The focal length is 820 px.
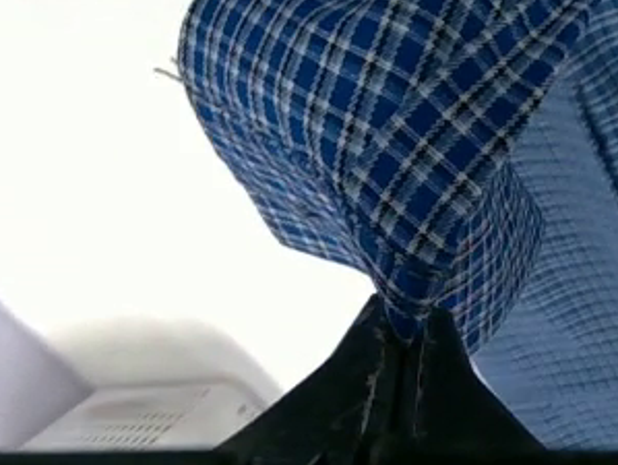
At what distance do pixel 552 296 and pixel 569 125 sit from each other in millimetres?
111

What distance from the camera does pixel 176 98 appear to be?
1.496ft

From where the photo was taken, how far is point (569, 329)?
0.415m

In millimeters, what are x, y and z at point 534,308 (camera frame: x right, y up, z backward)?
(118, -40, -414)

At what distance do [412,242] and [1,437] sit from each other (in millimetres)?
688

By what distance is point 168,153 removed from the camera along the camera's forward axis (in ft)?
1.622

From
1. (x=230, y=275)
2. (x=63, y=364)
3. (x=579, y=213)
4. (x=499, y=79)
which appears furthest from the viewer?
(x=63, y=364)

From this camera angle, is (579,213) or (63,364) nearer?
(579,213)

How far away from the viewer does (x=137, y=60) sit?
452 millimetres

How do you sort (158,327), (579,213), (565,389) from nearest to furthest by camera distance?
1. (579,213)
2. (565,389)
3. (158,327)

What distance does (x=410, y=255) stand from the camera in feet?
0.423

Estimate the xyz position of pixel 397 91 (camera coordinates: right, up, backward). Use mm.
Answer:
(15, 23, -132)

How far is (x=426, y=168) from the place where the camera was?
12.9cm

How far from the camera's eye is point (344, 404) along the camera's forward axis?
0.093m

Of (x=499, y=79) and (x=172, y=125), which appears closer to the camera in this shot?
(x=499, y=79)

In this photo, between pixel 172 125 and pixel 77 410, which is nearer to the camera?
pixel 172 125

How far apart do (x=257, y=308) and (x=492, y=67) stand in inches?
17.44

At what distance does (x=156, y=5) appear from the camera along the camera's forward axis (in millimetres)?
417

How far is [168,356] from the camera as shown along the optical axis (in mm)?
676

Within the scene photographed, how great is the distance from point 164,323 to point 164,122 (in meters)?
0.211

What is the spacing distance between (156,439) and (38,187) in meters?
0.192

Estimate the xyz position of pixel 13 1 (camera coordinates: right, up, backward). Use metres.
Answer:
(-0.157, 0.125, -0.466)

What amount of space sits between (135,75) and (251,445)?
401 mm
